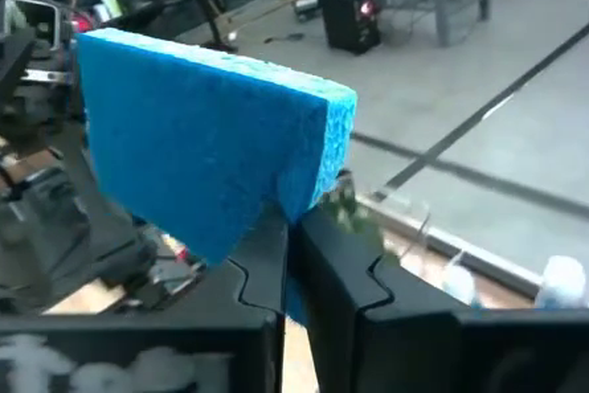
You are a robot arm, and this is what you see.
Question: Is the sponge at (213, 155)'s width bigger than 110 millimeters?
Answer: no

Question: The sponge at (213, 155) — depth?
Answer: 11.2 centimeters

